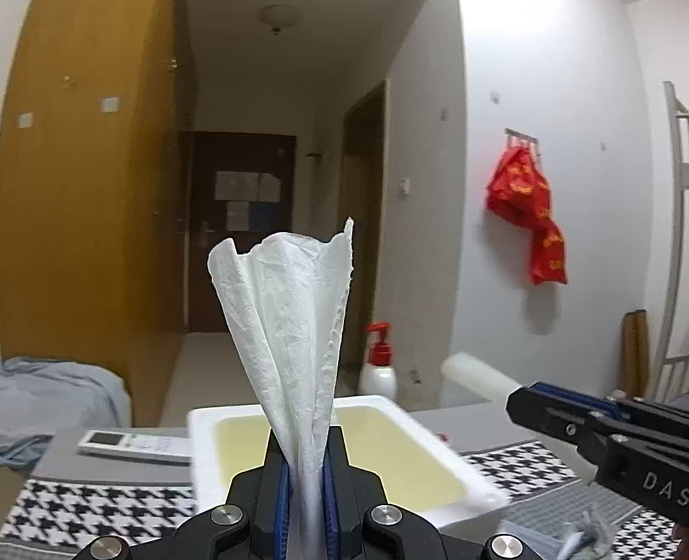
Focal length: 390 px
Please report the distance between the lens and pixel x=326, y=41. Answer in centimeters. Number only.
262.3
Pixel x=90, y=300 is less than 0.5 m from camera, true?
no
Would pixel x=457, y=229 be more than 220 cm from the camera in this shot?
no
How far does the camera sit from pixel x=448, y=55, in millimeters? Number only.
1554
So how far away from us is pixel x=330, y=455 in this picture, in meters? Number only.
0.100
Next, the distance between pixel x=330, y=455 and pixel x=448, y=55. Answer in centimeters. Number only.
188.6
